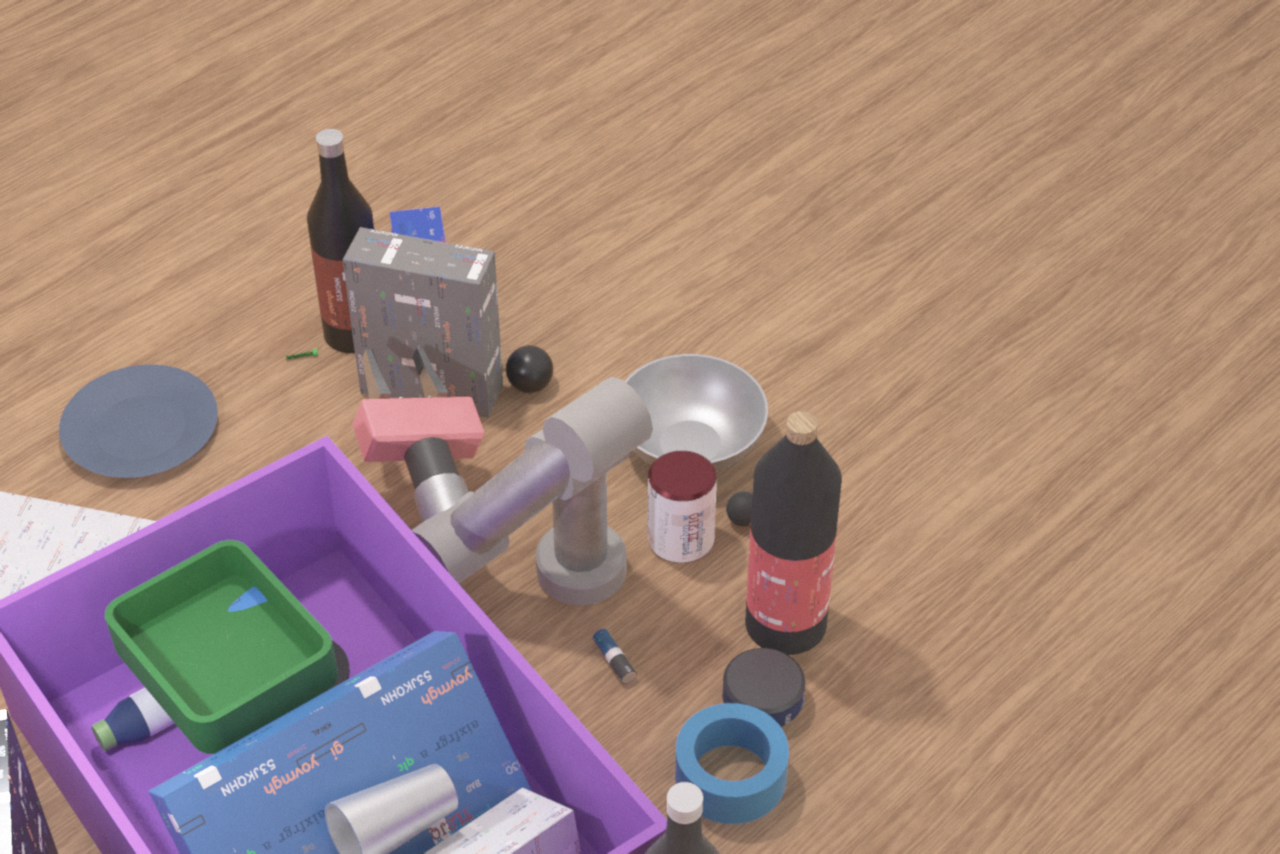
Could you check if the bottle at <335, 237> is closer to the camera than 2 m? Reply YES or NO. NO
Let me know the depth of the battery at <614, 656>. Answer in meters. I'd estimate 2.3 m.
Any idea how far pixel <310, 581> is from the cup at <390, 811> in meters? Roughly 0.4 m.
How far away from the viewer does the can at <681, 506> sit in meters? Depth: 2.3 m.
For this image, is the camera closer to the cup at <390, 811> or not, when compared with pixel <310, 581>? Reply YES or NO. YES
Which is at a greater distance from the camera, pixel <825, 87> or pixel <394, 607>? pixel <825, 87>
